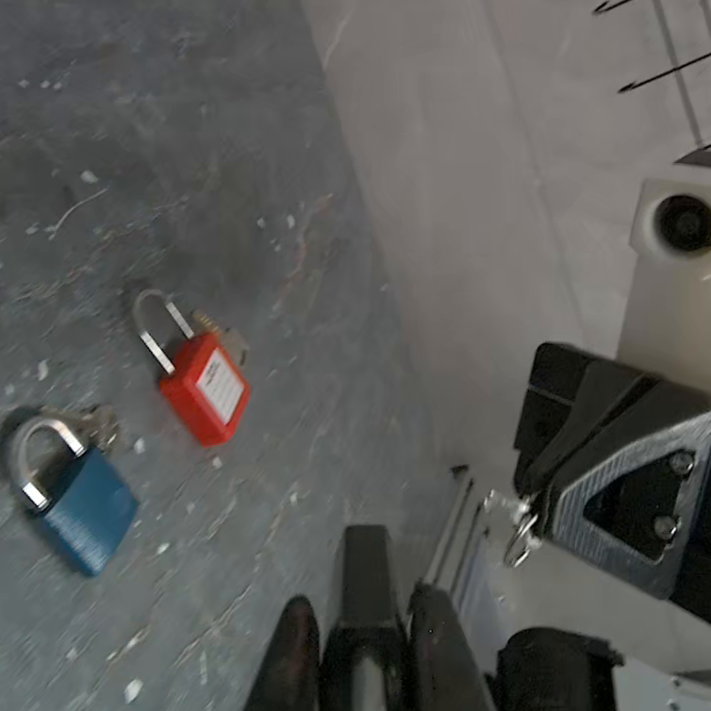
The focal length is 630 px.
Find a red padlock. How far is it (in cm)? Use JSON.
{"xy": [205, 386], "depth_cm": 33.7}
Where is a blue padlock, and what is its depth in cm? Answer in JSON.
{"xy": [85, 511], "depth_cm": 25.9}
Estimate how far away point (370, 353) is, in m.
0.595
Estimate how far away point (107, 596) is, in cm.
27.4
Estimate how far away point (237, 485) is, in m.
0.372
